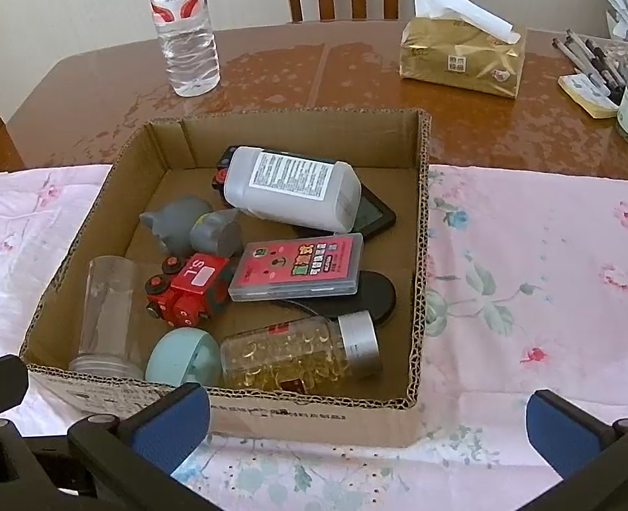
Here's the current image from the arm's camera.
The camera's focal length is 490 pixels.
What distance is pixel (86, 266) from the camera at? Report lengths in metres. 0.346 metres
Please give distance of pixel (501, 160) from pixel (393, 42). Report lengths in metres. 0.249 metres
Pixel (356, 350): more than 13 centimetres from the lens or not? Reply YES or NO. YES
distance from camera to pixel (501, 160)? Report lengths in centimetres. 43.0 centimetres
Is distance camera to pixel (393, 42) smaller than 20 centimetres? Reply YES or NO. NO
